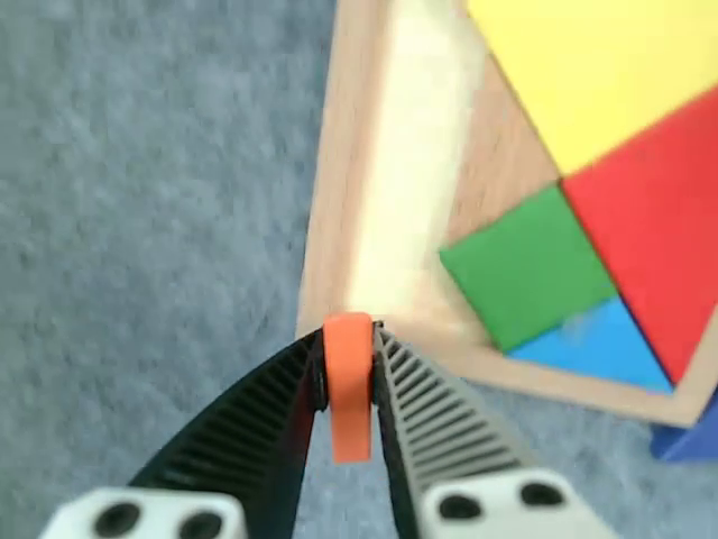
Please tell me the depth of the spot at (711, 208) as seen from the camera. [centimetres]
roughly 12.5 cm

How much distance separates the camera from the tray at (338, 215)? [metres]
roughly 0.146 m

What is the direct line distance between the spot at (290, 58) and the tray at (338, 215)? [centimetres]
roughly 4.3 cm

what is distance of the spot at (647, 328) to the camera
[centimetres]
roughly 13.9 cm

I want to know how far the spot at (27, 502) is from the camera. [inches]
roughly 8.5 in

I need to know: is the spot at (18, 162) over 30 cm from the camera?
no

